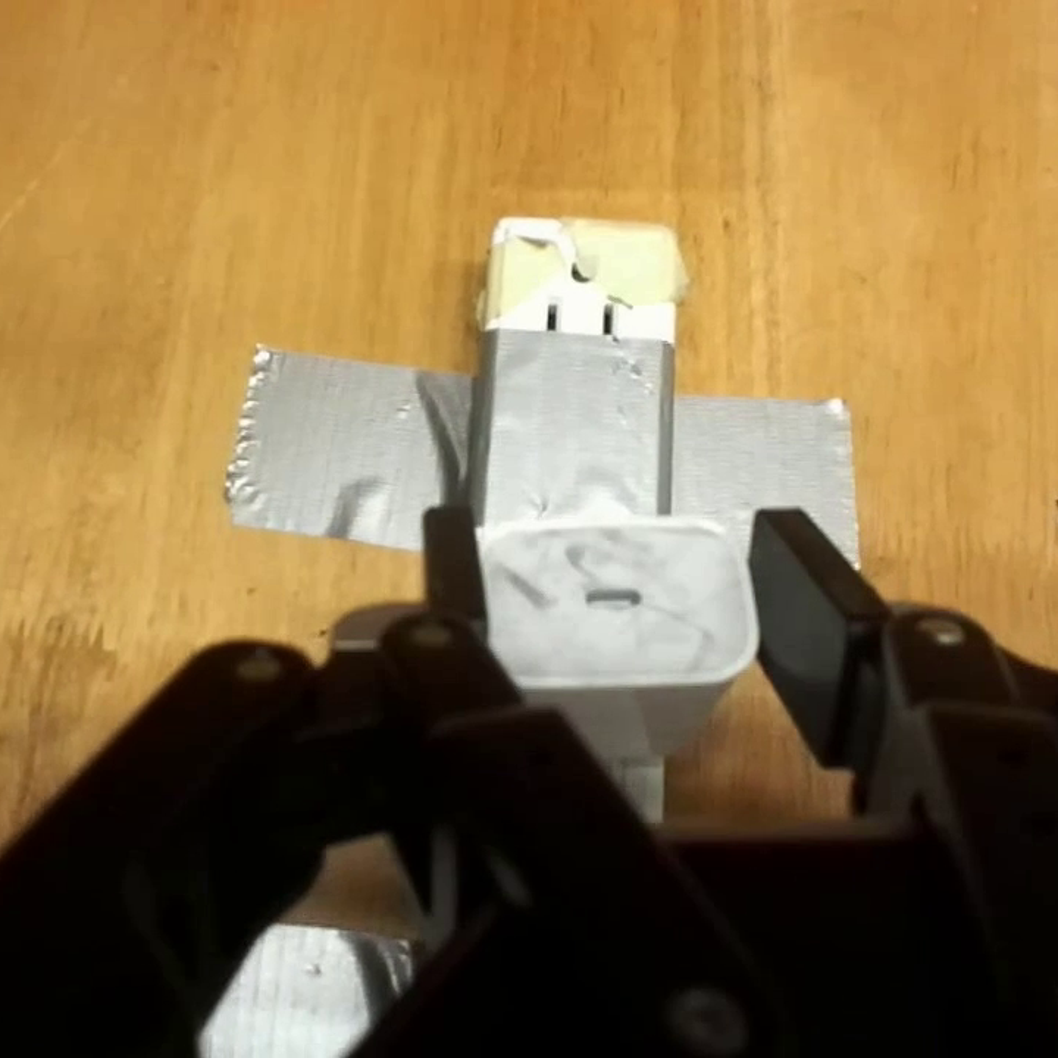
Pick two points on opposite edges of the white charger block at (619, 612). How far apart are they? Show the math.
Real size ~ 4.0 cm
Opposite edges: (615, 520), (627, 759)
Apparent size = sqrt((627 - 615)**2 + (759 - 520)**2) = 239 px
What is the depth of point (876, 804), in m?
0.124
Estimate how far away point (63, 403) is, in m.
0.275
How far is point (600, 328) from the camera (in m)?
0.247
